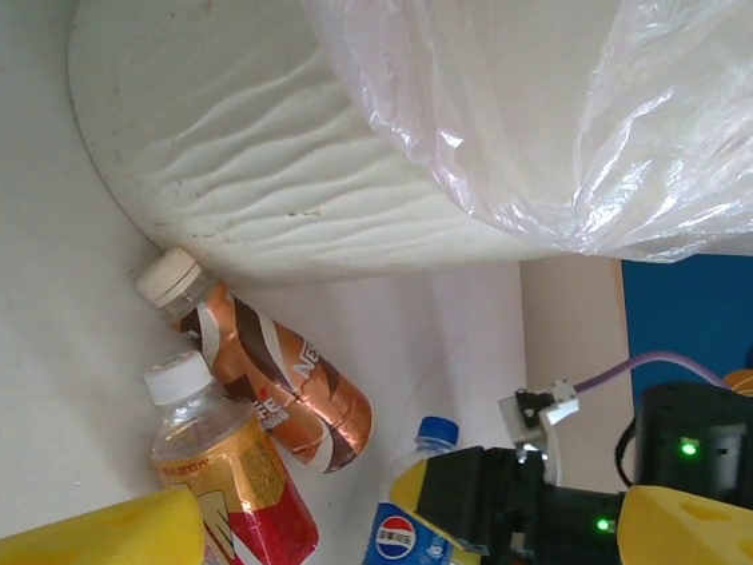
Prompt: Looking at this photo, what's the depth of the blue label at pixel (x=405, y=548)?
[A] 13.3 in
[B] 9.3 in
Response: [A] 13.3 in

Prompt: Check whether the white cap at pixel (x=182, y=374) lies right of the TCP.
[A] No
[B] Yes
Response: [A] No

Prompt: Along the gripper's pointing direction, would the white cap at pixel (x=182, y=374) lie beyond a 3 in advance?
[A] No
[B] Yes
Response: [B] Yes

Prompt: sideways and vertical correction to aim the gripper at the blue label at pixel (x=405, y=548)?
[A] left by 0.0 in; down by 8.1 in
[B] left by 0.0 in; up by 8.1 in
Response: [A] left by 0.0 in; down by 8.1 in

